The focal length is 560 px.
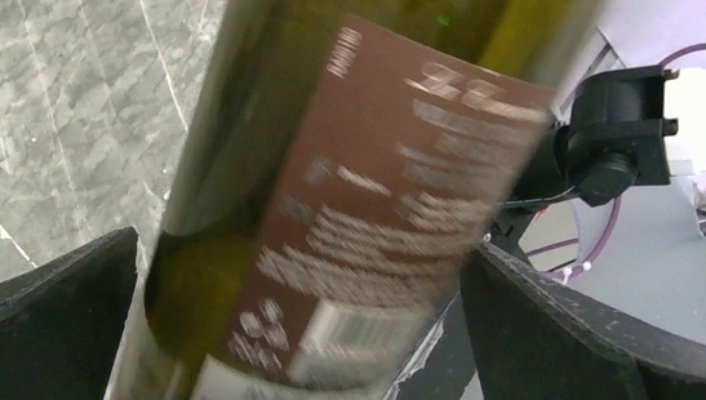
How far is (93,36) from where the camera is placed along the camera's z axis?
13.15 inches

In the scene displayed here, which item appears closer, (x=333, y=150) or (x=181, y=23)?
(x=333, y=150)

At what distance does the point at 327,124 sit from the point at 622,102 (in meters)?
0.384

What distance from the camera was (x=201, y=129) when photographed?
10.7cm

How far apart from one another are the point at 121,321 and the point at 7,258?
0.631ft

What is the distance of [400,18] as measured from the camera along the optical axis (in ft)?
0.292

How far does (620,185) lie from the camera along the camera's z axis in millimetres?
421

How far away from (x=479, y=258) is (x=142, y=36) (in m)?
0.301

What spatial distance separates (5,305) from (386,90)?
0.072 meters

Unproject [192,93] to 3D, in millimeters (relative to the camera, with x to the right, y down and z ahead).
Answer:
(-107, -71, 364)

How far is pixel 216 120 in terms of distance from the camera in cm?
10.4

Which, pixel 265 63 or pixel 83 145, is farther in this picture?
pixel 83 145

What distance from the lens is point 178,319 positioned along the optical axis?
11.1 centimetres

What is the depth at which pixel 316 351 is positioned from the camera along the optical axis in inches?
4.18

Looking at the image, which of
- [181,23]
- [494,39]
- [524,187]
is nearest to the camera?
[494,39]

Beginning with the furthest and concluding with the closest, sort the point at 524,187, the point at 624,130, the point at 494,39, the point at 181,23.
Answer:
1. the point at 524,187
2. the point at 624,130
3. the point at 181,23
4. the point at 494,39

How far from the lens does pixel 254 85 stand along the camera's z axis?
0.097 meters

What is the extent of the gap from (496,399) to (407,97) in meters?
0.071

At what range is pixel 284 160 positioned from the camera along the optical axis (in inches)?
3.82

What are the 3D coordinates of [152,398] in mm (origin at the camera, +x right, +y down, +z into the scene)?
(-43, 42, 117)

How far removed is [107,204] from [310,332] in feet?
0.830

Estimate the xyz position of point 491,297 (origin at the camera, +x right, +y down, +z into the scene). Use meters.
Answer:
(0.031, 0.022, 0.127)

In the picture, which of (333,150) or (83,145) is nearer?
(333,150)
